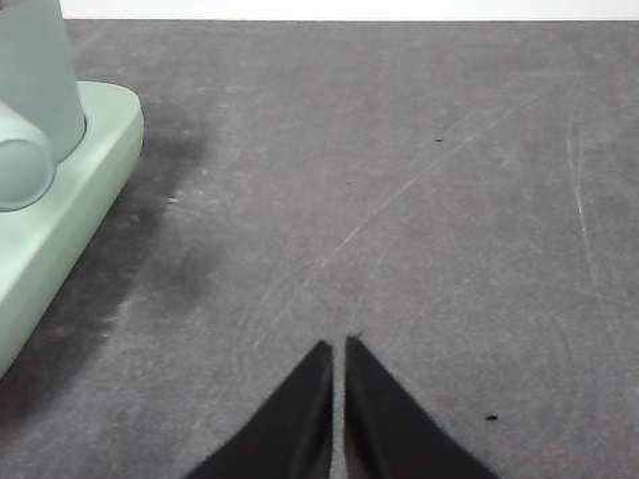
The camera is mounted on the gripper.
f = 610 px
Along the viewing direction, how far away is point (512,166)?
About 41.4 centimeters.
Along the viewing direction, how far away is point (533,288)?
About 31.2 centimeters.
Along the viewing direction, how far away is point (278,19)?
About 68.5 centimeters.
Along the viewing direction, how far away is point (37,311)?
About 26.1 centimeters.
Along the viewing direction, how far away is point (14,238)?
About 26.0 centimeters.
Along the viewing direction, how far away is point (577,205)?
About 37.4 centimeters.
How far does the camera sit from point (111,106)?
It's 36.6 centimeters away.
